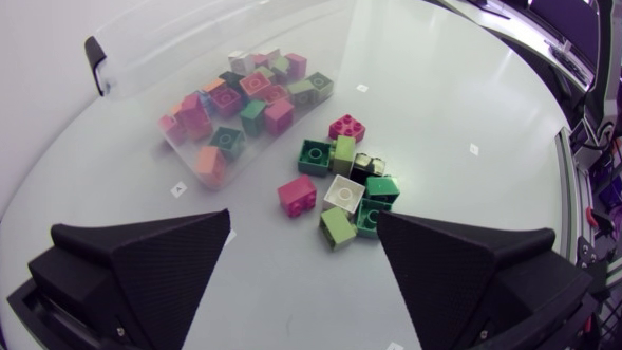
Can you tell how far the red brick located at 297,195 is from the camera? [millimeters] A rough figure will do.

Approximately 216mm.

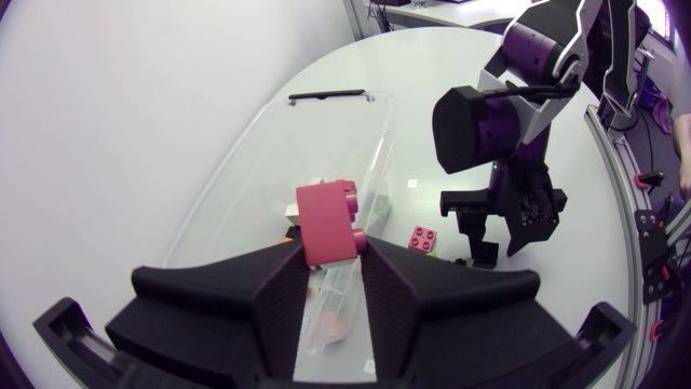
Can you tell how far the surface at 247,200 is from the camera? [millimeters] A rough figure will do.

Approximately 306mm.

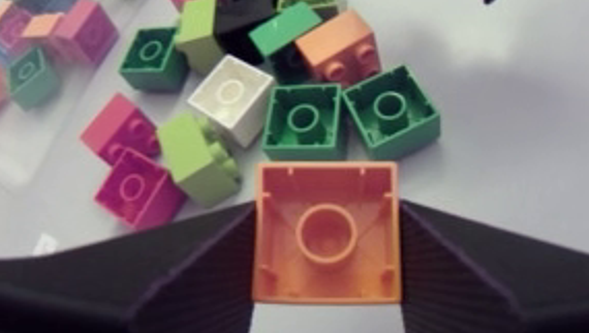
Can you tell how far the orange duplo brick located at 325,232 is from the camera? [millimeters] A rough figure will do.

Approximately 100mm.

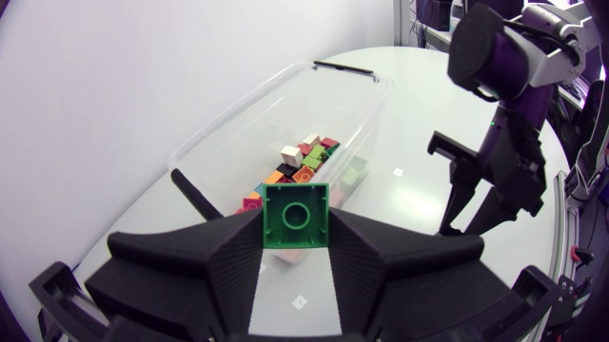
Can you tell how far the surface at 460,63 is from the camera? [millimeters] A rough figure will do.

Approximately 118mm.

